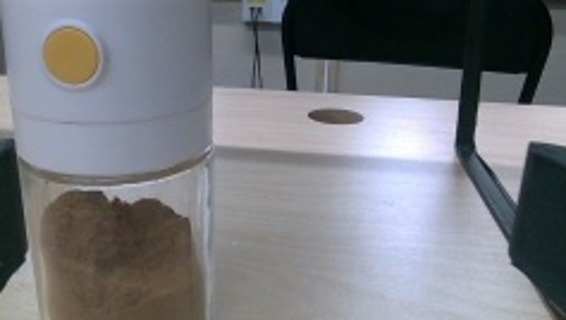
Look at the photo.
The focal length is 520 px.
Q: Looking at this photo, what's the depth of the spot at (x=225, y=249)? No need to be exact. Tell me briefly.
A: The spot at (x=225, y=249) is at a depth of 26 cm.
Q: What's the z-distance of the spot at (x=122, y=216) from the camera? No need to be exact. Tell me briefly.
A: The spot at (x=122, y=216) is at a depth of 14 cm.
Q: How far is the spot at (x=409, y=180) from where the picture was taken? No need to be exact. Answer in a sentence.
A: The distance from the camera to the spot at (x=409, y=180) comes out to 35 cm.
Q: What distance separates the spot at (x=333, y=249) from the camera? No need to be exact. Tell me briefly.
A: The depth of the spot at (x=333, y=249) is 27 cm.
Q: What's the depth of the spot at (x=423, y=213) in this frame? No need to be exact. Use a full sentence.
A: In camera coordinates, the spot at (x=423, y=213) has a depth of 31 cm.
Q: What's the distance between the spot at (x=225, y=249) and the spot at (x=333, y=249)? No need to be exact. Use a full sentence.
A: The distance of the spot at (x=225, y=249) from the spot at (x=333, y=249) is about 5 cm.
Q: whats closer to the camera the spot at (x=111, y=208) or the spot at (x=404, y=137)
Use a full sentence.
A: Between the spot at (x=111, y=208) and the spot at (x=404, y=137), the one that comes first in depth is the spot at (x=111, y=208).
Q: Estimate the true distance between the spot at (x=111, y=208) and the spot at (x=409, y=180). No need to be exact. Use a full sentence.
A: The distance separating the spot at (x=111, y=208) and the spot at (x=409, y=180) is roughly 25 cm.
